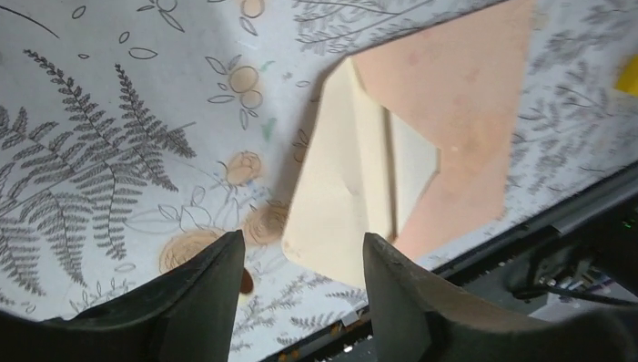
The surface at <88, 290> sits 18.8 centimeters from the camera.
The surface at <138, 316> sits 6.7 centimeters from the camera.
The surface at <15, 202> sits 15.4 centimeters from the camera.
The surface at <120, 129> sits 15.8 centimeters from the camera.
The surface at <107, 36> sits 14.0 centimeters from the camera.
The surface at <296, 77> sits 18.0 centimeters from the camera.
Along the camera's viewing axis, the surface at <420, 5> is 18.9 centimeters out.
